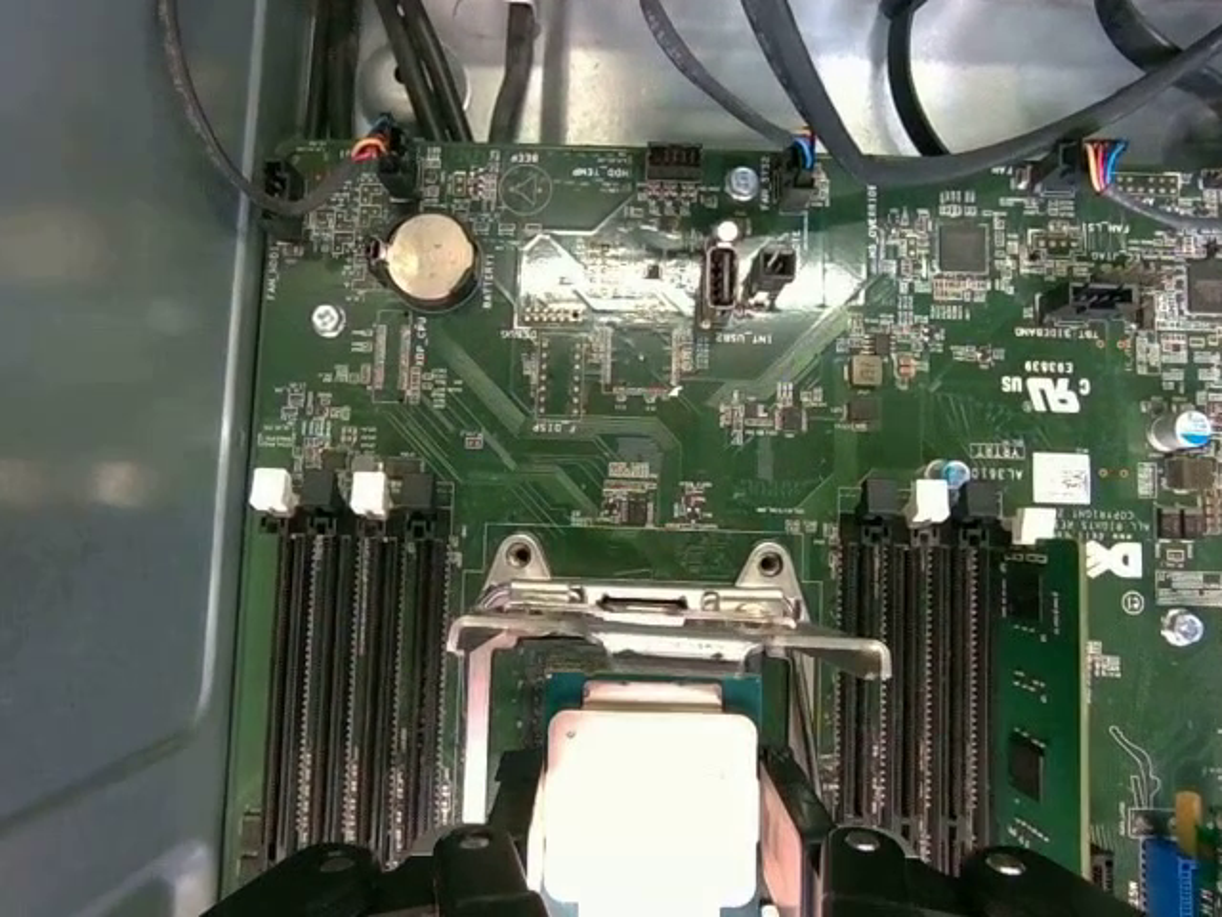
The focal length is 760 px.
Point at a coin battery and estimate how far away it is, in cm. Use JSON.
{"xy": [428, 260], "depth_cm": 17.0}
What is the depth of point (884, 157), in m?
0.165
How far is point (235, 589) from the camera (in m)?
0.166
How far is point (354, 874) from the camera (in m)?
0.096
